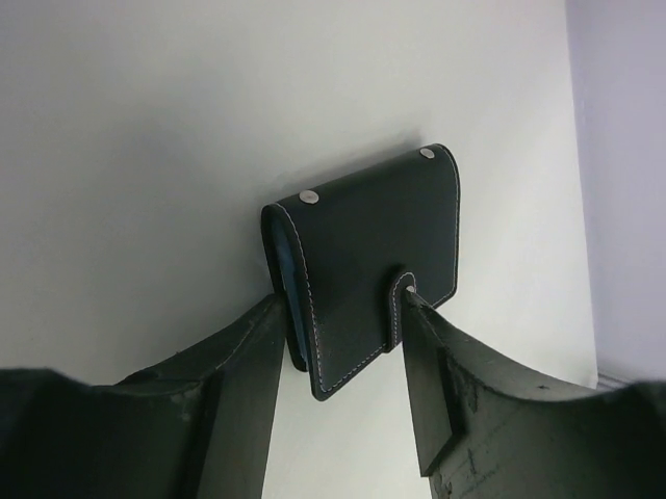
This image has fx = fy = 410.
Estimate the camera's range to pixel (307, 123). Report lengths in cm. Around 15.0 cm.
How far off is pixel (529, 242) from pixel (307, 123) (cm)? Around 28.2 cm.
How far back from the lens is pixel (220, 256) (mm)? Around 133 mm.
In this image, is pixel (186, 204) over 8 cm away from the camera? Yep.
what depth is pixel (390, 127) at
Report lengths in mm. Around 186 mm.
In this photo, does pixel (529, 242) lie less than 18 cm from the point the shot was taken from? Nope.
